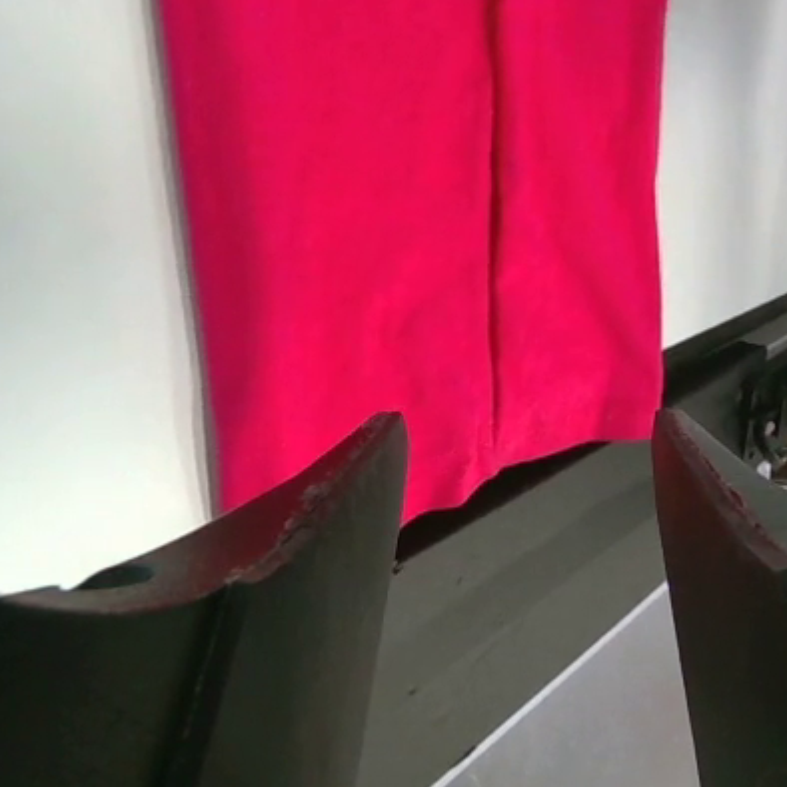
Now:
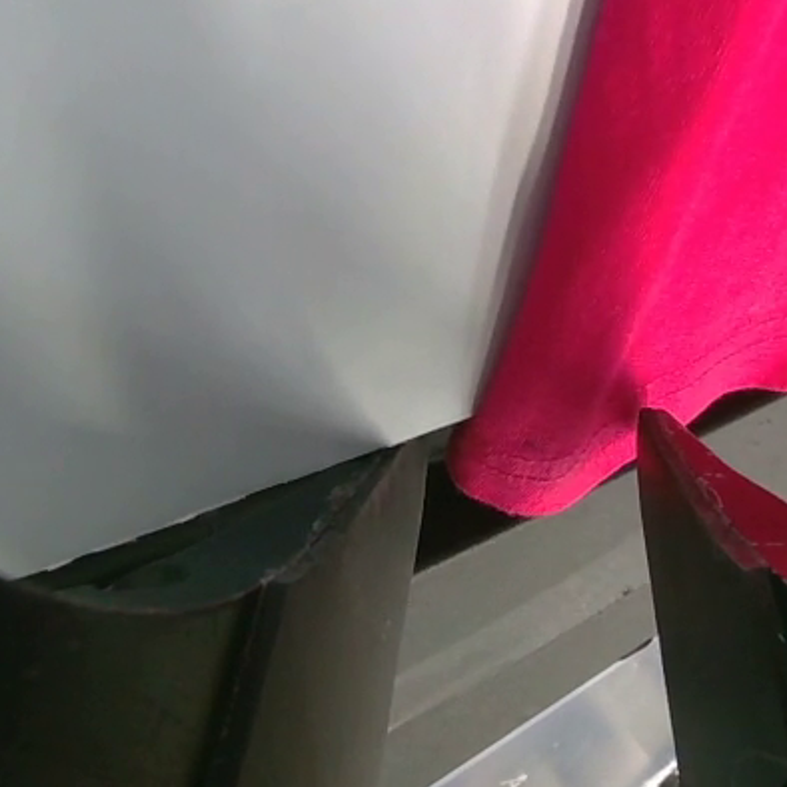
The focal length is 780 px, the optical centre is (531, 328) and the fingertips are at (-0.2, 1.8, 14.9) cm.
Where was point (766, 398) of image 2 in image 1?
[458, 519]
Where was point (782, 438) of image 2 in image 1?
[506, 551]
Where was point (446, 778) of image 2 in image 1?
out of view
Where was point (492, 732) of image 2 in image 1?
out of view
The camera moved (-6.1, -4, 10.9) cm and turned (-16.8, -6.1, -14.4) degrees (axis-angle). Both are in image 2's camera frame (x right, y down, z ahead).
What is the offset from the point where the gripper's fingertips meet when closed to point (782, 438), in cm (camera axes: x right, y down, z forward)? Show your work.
Same point in image 1: (506, 551)
Lens distortion: small
Without the rotation = (506, 551) rotated by (16.8, 6.1, 14.4) degrees = (564, 316)
Parallax in x = 564 − 782 = -218 px
Pixels from centre = 564 − 531 = 33 px
Depth = (focal length × move right − pixels from centre × move ahead) / parallax = (780 × (-6.1) − 33 × 10.9) / (-218) = (-4758 − 359.7) / (-218) = -5117.7 / (-218) = 23.5 cm
Right of the camera = (x − centre x) × depth / focal length = (782 − 531) × 23.5 / 780 = 7.6 cm
Down from the camera = (y − centre y) × depth / focal length = (438 − 328) × 23.5 / 780 = 3.3 cm
Offset = (right, down, depth) − fingertips = (7.6, 3.3, 23.5) − (-0.2, 1.8, 14.9) = (7.8, 1.5, 8.6) cm
If I closed now, would that point be between the fingertips? no
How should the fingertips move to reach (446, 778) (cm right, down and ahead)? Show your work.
Same point in image 1: out of view, so can't triangulate
Depth ≈ 23.1 cm
Right of the camera ≈ -2.6 cm
Down from the camera ≈ 13.5 cm
Offset = (right, down, depth) − fingertips = (-2.6, 13.5, 23.1) − (-0.2, 1.8, 14.9) = (-2.4, 11.7, 8.2) cm
If I closed now, would that point be between the fingertips? no
